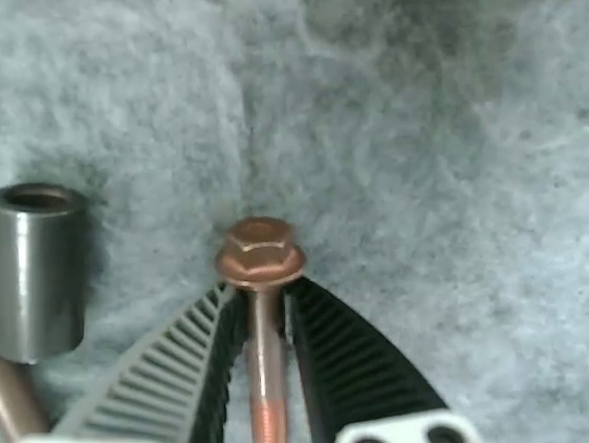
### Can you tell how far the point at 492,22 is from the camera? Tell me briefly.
It's roughly 10.4 centimetres from the lens.

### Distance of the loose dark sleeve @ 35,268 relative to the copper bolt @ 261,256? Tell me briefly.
I'd say 5.0 centimetres.

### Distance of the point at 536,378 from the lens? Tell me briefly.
Roughly 13.6 centimetres.

